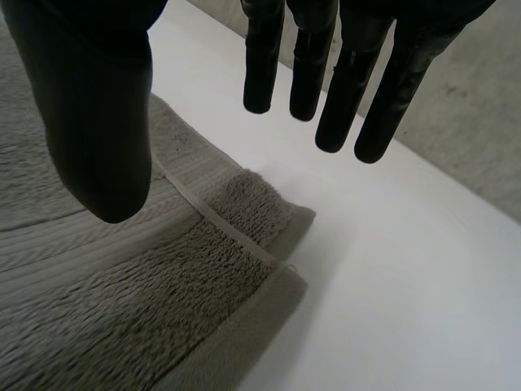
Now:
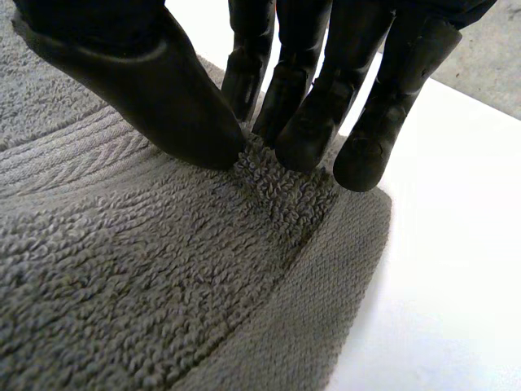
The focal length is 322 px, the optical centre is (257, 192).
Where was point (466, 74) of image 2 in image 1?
[411, 133]
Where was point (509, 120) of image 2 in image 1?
[441, 177]
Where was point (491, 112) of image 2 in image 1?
[427, 169]
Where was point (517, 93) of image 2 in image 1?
[449, 155]
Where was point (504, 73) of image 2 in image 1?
[441, 137]
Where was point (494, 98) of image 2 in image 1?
[432, 156]
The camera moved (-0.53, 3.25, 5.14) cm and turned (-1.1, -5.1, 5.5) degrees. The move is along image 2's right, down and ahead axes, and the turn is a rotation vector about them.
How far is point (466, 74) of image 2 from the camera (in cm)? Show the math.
Same point in image 1: (411, 133)
Lens distortion: small
With the camera's turn undone = (411, 133) rotated by (1.1, 5.1, -5.5) degrees = (441, 107)
Shift in y = 107 − 74 = 33 px
Pixels from centre = 107 − 192 = -85 px
Depth = (focal length × move down − pixels from centre × move ahead) / shift = (322 × 3.25 − (-85) × 5.14) / 33 = (1046.5 − (-436.9)) / 33 = 1483.4 / 33 = 45.0 cm
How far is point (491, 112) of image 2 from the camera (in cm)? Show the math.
Same point in image 1: (427, 169)
Lens distortion: small
With the camera's turn undone = (427, 169) rotated by (1.1, 5.1, -5.5) degrees = (462, 143)
Shift in y = 143 − 112 = 31 px
Pixels from centre = 143 − 192 = -49 px
Depth = (focal length × move down − pixels from centre × move ahead) / shift = (322 × 3.25 − (-49) × 5.14) / 31 = (1046.5 − (-251.86)) / 31 = 1298.36 / 31 = 41.9 cm
